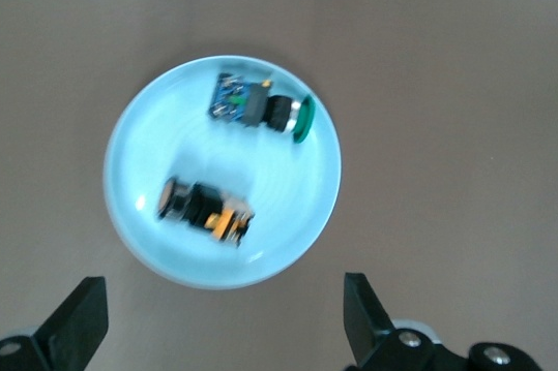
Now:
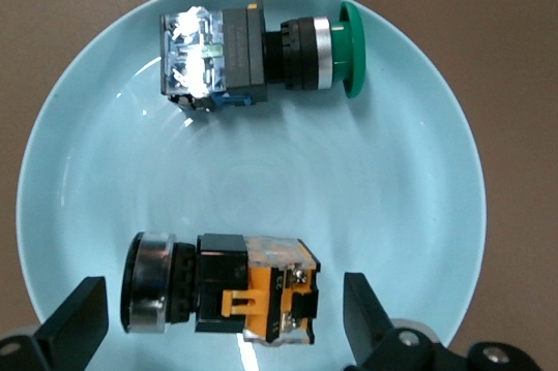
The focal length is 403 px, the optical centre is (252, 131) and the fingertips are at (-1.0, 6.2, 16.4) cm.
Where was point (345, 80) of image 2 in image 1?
[296, 132]
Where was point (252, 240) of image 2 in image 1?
[223, 191]
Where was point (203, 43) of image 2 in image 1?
[236, 95]
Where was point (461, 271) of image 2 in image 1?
[311, 231]
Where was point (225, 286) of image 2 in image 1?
[211, 213]
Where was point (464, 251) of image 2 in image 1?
[317, 222]
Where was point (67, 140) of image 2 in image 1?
[140, 113]
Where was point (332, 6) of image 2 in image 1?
[304, 92]
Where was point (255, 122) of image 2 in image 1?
[242, 134]
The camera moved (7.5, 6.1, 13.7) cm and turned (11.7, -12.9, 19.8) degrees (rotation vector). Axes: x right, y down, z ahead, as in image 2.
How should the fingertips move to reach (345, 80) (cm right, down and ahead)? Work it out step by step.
Match in image 1: (296, 132)
Lens distortion: small
Without the rotation = (296, 132) rotated by (-11.7, 12.9, -19.8) degrees = (404, 184)
Parallax in y = 184 − 80 = 104 px
Pixels from centre = 184 − 131 = 53 px
Depth = (focal length × move down − pixels from centre × move ahead) / parallax = (403 × 6.1 − 53 × 13.7) / 104 = (2458.3 − 726.1) / 104 = 1732.2 / 104 = 16.7 cm
Right of the camera = (x − centre x) × depth / focal length = (345 − 252) × 16.7 / 403 = 3.9 cm
Down from the camera = (y − centre y) × depth / focal length = (80 − 131) × 16.7 / 403 = -2.1 cm
Offset = (right, down, depth) − fingertips = (3.9, -2.1, 16.7) − (-1.0, 6.2, 16.4) = (4.9, -8.3, 0.3) cm
Would closing now pinch that exact spot? no
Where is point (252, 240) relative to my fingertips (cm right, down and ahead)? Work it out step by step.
Match in image 1: (223, 191)
Lens distortion: small
Without the rotation = (223, 191) rotated by (-11.7, 12.9, -19.8) degrees = (352, 270)
Parallax in x = 352 − 252 = 100 px
Pixels from centre = 352 − 252 = 100 px
Depth = (focal length × move right − pixels from centre × move ahead) / parallax = (403 × 7.5 − 100 × 13.7) / 100 = (3022.5 − 1370) / 100 = 1652.5 / 100 = 16.5 cm
Right of the camera = (x − centre x) × depth / focal length = (252 − 252) × 16.5 / 403 = 0.0 cm
Down from the camera = (y − centre y) × depth / focal length = (240 − 131) × 16.5 / 403 = 4.5 cm
Offset = (right, down, depth) − fingertips = (0.0, 4.5, 16.5) − (-1.0, 6.2, 16.4) = (1.0, -1.7, 0.1) cm
Would closing now pinch that exact spot? maybe
